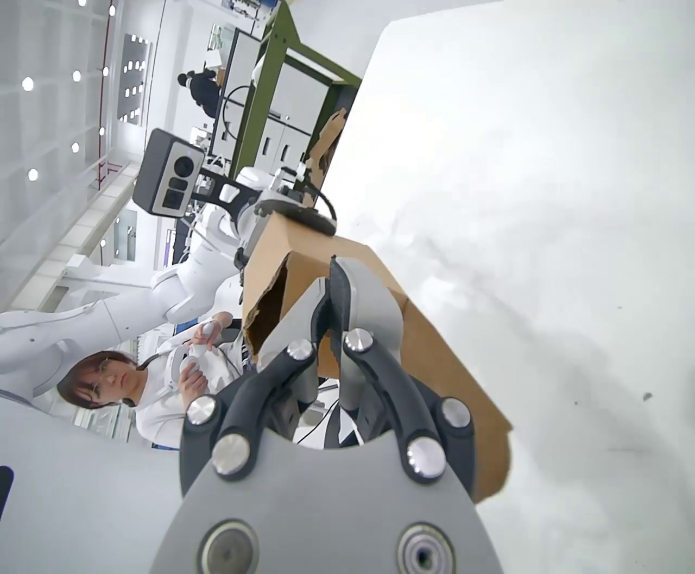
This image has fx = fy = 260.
- Which would the camera see as farther away: the carton at (282,256) or point (69,245)?
- point (69,245)
- Point (601,417) is how far from the camera? [cm]
- 16.4 cm
- Could you work out the distance between the carton at (282,256) and point (159,197)? [cm]
- 14.6 cm
- Checking: how far is point (104,274) from point (164,434)? [cm]
- 539.4 cm
- Now find how far point (493,154) is from point (593,301). [cm]
- 17.5 cm
- Would you say point (104,274) sits under 800 cm away from the camera?
- yes
- 50 cm: is point (164,434) farther than that from the camera?
- yes
- How far back from the lens is point (159,197)? [cm]
- 20.9 cm
